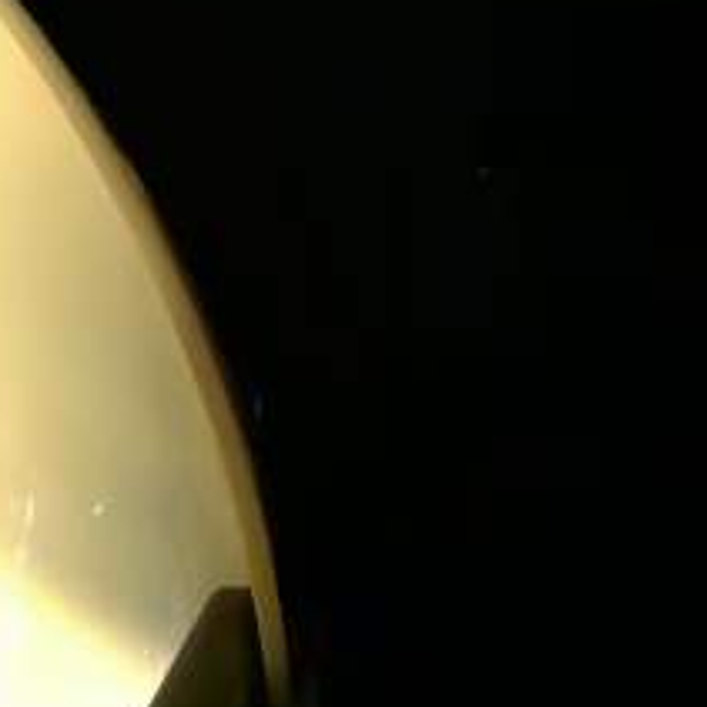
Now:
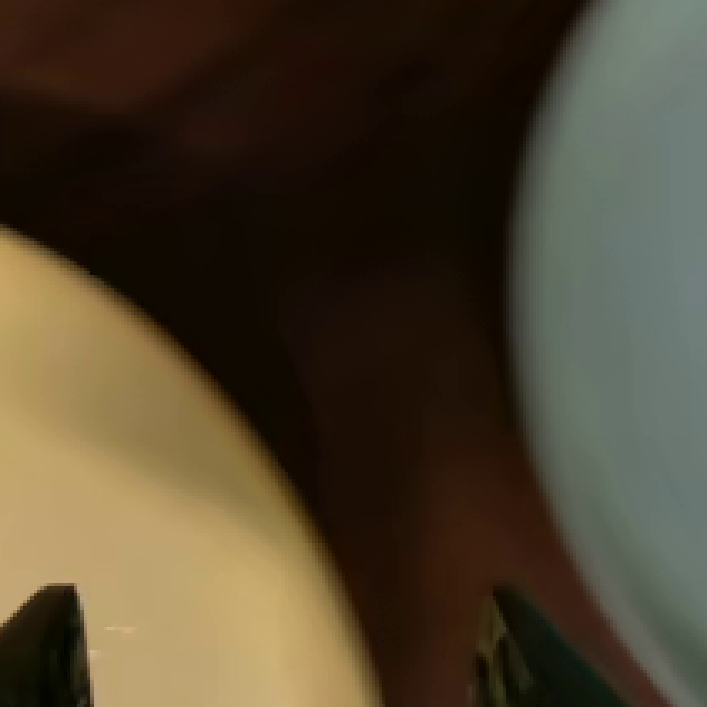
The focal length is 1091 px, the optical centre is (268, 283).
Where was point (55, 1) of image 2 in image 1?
out of view
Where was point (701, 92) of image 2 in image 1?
out of view
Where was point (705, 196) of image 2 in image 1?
out of view
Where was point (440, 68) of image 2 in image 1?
out of view
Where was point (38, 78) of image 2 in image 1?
out of view
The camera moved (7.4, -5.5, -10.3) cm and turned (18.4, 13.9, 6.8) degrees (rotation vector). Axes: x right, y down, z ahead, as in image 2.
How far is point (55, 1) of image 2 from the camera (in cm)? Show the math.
Match in image 1: out of view, so can't triangulate
Depth by eye ≈ 21.4 cm
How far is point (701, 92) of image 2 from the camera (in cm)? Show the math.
Match in image 1: out of view, so can't triangulate
Depth by eye ≈ 19.9 cm
